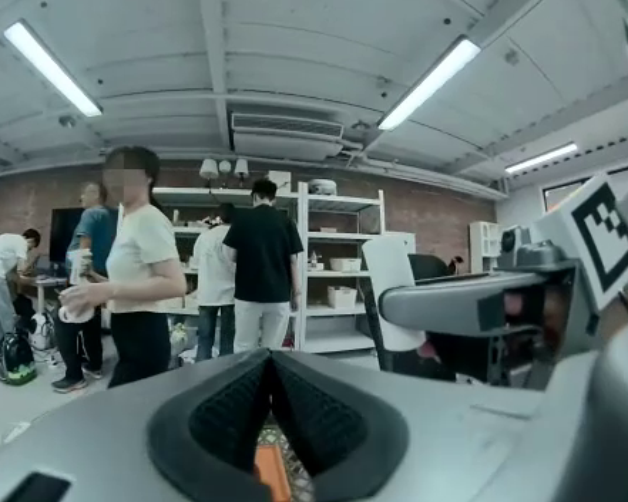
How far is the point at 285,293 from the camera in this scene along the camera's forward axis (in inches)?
52.79

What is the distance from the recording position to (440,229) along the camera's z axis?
11.990 ft

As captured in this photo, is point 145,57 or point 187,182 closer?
point 145,57

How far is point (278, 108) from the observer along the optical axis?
216.2cm

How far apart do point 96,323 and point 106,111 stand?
8.067 feet

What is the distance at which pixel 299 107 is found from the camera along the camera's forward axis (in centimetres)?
217.8

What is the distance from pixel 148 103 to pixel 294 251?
2.36m

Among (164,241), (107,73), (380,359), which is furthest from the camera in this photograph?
(107,73)

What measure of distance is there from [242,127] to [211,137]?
2.978ft

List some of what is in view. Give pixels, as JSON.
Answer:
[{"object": "box", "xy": [276, 495]}]

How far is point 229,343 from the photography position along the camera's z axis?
1486 mm

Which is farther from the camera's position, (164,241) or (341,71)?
(341,71)

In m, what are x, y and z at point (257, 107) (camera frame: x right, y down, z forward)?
(-0.575, -1.640, 2.090)

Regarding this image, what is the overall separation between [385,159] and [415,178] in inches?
23.07

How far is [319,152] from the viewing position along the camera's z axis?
8.817ft

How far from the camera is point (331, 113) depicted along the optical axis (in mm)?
2309

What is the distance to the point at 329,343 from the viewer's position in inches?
99.49

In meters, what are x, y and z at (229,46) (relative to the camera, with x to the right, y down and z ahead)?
(-0.586, -1.700, 1.251)
